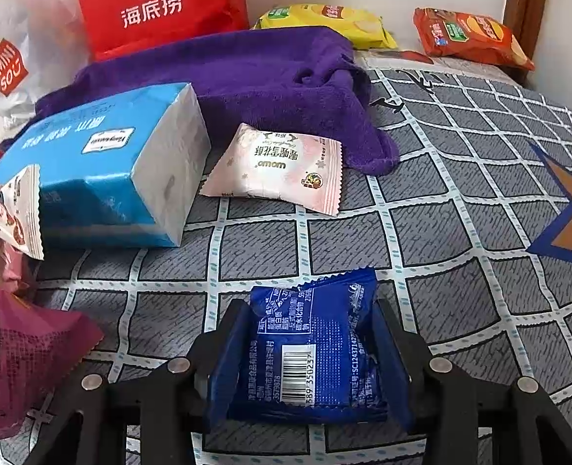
From the lens, the spot at pixel [129, 49] is about 33.3 centimetres away.
The camera is separated from the spot at pixel [156, 263] by 14.4 centimetres.
The spot at pixel [501, 160] sits 17.2 centimetres from the camera.
